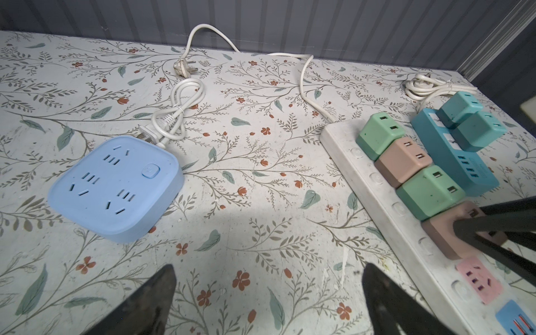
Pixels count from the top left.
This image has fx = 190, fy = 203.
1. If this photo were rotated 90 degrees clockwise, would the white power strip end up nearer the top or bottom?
Bottom.
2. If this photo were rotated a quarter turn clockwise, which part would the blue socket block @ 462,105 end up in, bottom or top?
Bottom.
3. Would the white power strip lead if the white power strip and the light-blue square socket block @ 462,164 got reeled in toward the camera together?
Yes.
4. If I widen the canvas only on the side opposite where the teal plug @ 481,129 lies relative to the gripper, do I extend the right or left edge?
Left.
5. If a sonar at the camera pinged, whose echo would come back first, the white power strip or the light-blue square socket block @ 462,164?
The white power strip.
